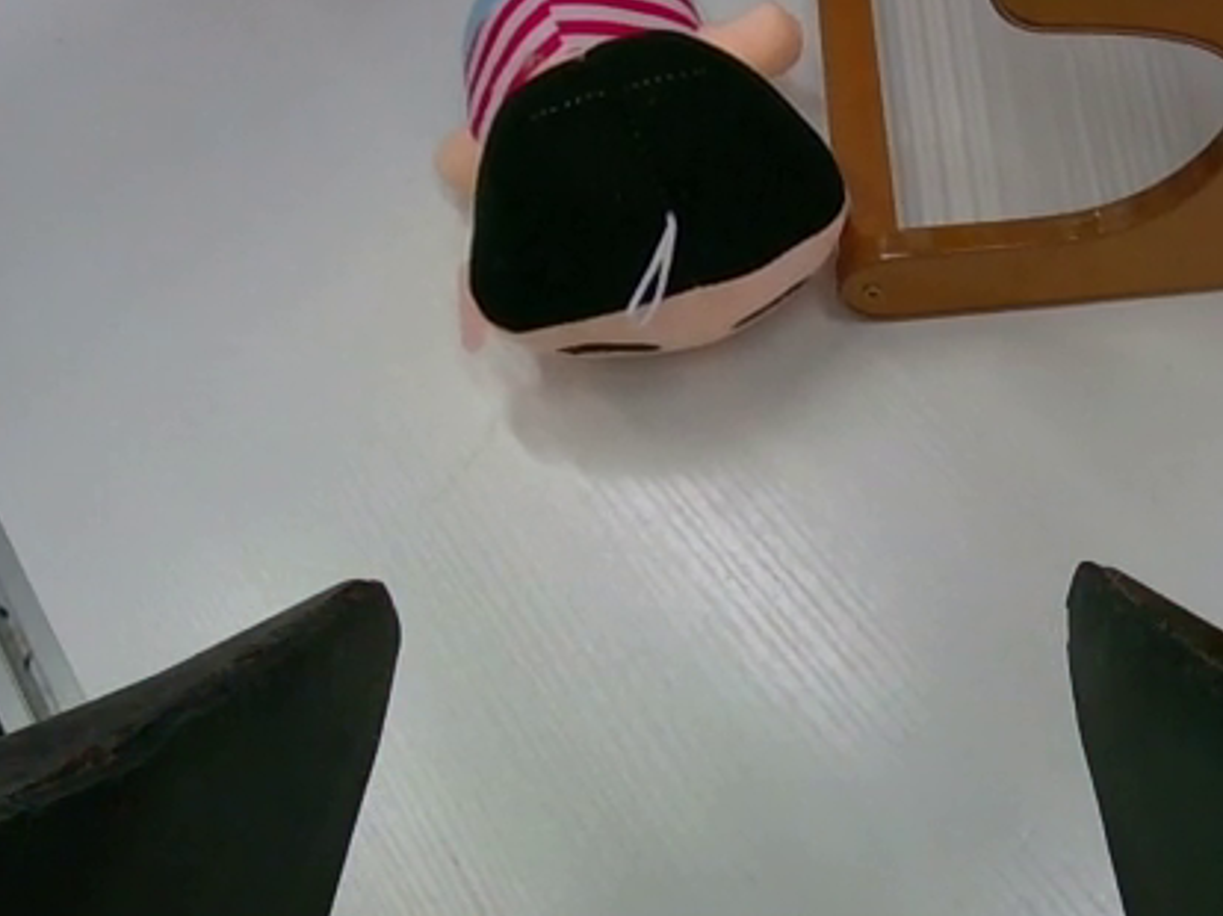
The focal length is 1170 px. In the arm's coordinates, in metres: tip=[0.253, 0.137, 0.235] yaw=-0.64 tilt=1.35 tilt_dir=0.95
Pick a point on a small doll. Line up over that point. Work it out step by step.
Small doll: at (630, 175)
Spot straight below the gripper: (815, 846)
Offset right in the picture: about -0.042 m
Offset up in the picture: about 0.165 m
Picture right, in the arm's axes = (cos(yaw), sin(yaw)) = (cos(-0.64), sin(-0.64)) = (0.802, -0.597)
Picture up, in the arm's axes = (-sin(yaw), cos(yaw)) = (0.597, 0.802)
Move = offset right * picture right + offset up * picture up = -0.042 * (0.802, -0.597) + 0.165 * (0.597, 0.802) = (0.065, 0.157) m
New position = tip + move = (0.253, 0.137) + (0.065, 0.157) = (0.318, 0.294) m
Length of the move = sqrt(0.065^2 + 0.157^2) = 0.170 m
Lined up before moving (within 0.02 m)? 0.170 >= 0.02, so no
